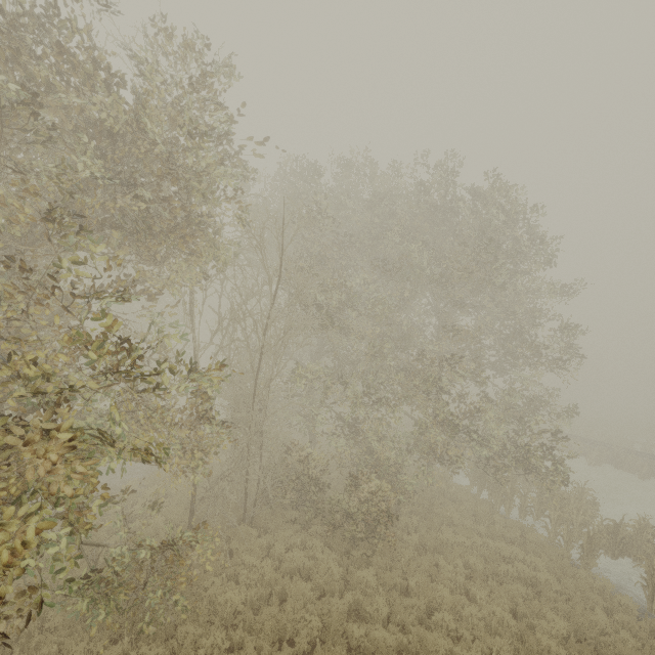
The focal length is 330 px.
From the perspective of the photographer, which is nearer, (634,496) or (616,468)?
(634,496)

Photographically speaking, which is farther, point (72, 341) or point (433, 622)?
point (433, 622)

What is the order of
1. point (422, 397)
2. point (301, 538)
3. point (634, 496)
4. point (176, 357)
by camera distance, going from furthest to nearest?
point (634, 496) > point (422, 397) > point (301, 538) > point (176, 357)

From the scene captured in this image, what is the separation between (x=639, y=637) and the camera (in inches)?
329

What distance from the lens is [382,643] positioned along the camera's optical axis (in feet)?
23.4

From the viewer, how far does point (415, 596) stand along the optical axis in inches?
363

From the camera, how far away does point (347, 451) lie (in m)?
13.7

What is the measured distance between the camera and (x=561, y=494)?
1488 centimetres

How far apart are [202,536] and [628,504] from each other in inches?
950

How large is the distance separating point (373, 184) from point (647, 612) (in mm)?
18033

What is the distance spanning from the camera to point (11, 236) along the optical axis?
20.2 feet

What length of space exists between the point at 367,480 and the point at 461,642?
4.57 m

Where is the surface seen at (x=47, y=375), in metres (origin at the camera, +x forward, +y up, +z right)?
(3.78, -0.55, -3.23)

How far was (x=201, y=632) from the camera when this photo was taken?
275 inches

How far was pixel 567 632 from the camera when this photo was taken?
8.29 meters

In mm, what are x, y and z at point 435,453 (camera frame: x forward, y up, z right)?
(12875, -4969, 4245)

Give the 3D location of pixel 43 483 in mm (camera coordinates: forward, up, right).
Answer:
(3486, -1661, -3023)

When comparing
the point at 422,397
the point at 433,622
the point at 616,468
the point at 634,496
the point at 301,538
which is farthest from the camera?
the point at 616,468

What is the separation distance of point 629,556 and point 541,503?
3085mm

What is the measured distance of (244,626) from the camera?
756 cm

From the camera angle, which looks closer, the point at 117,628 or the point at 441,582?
the point at 117,628
